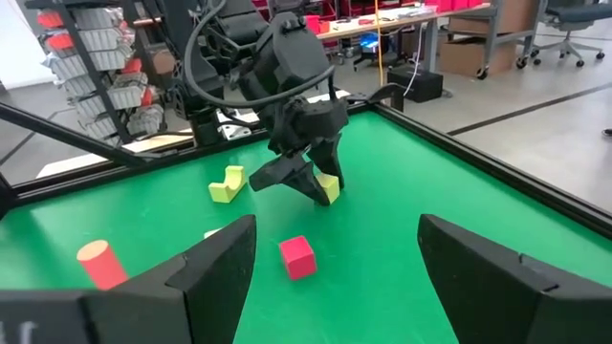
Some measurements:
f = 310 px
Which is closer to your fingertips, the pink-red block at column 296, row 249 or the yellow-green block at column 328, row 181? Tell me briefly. It's the pink-red block that's closer.
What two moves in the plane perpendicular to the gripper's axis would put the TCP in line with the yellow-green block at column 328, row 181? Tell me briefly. You'd move 0.6 inches right and 4.2 inches down.
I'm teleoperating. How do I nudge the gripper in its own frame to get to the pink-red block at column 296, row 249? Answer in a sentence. It's 0.9 inches left, 5.3 inches down and 7.1 inches forward in the gripper's frame.
